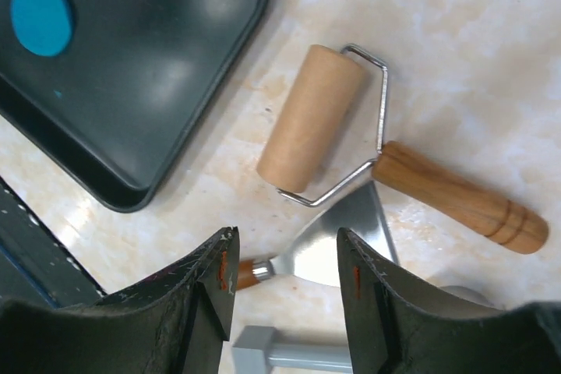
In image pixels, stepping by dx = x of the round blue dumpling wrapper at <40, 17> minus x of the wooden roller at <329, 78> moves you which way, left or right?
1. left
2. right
1
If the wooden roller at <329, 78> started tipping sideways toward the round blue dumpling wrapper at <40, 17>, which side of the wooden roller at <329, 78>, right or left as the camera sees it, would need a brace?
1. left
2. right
1
